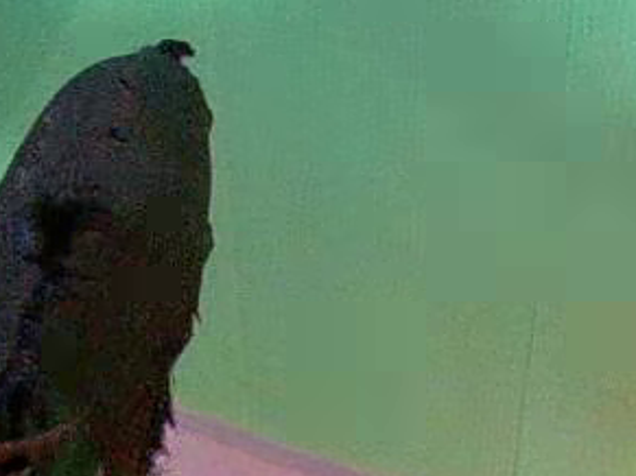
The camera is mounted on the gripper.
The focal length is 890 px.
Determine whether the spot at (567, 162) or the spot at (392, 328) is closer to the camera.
the spot at (567, 162)

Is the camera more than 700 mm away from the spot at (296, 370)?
no

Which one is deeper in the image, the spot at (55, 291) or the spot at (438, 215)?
the spot at (438, 215)

